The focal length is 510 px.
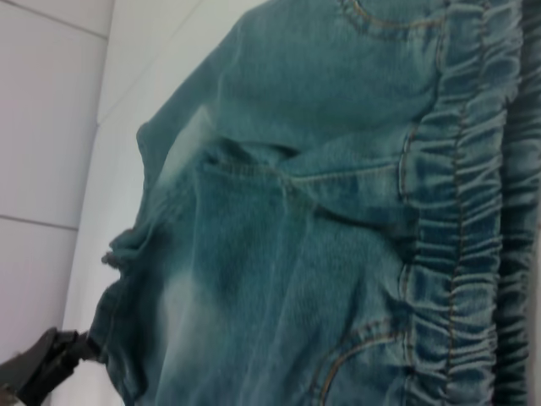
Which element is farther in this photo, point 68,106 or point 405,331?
point 68,106

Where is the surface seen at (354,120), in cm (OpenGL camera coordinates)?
(4.3, 4.5, -27.9)

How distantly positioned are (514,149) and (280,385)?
18.4 centimetres

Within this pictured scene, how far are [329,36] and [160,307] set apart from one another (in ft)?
1.00

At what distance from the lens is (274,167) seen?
12.77 inches

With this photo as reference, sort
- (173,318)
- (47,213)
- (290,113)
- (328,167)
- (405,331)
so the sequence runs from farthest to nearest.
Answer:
(47,213) → (173,318) → (290,113) → (328,167) → (405,331)

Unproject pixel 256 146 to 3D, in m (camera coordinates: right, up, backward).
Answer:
(-0.013, 0.038, -0.341)

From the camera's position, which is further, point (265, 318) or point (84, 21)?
point (84, 21)

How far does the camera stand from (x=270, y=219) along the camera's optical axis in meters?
0.34

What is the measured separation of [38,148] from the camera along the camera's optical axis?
2.976 feet

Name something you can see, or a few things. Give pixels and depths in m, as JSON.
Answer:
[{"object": "waistband", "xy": [473, 211], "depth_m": 0.215}]

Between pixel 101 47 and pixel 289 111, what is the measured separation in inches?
32.10

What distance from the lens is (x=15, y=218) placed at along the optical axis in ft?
2.84

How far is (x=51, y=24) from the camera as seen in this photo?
37.84 inches

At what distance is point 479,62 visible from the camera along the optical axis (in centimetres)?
22.6

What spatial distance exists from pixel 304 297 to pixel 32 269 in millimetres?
724

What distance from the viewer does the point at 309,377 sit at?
283 mm

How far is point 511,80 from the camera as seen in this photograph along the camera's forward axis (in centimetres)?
21.5
